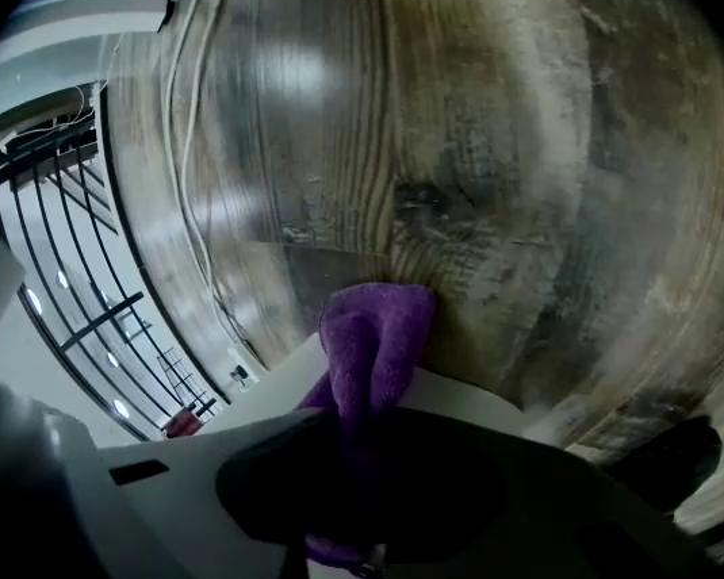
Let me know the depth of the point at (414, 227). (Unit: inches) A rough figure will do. The camera is 4in from the point at (414, 227).
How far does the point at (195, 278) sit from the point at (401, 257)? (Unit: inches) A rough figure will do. Best guess: 19in.
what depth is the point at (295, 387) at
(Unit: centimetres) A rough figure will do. Roughly 15cm from the viewpoint.
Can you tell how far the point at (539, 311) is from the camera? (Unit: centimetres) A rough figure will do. It's about 9cm away.
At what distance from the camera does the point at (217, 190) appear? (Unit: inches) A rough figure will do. It's 8in away.
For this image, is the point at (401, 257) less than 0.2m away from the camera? Yes.
